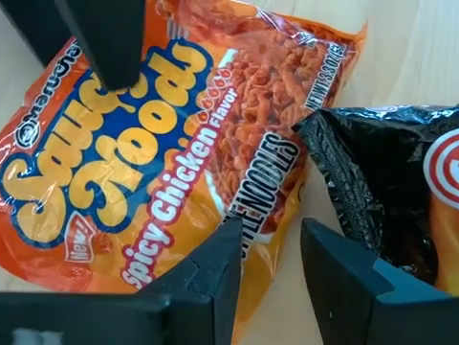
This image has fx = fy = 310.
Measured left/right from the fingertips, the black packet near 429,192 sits 47 millimeters to the right.
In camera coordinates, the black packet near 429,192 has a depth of 93 millimeters.
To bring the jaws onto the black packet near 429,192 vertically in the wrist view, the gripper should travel 19 millimeters up.
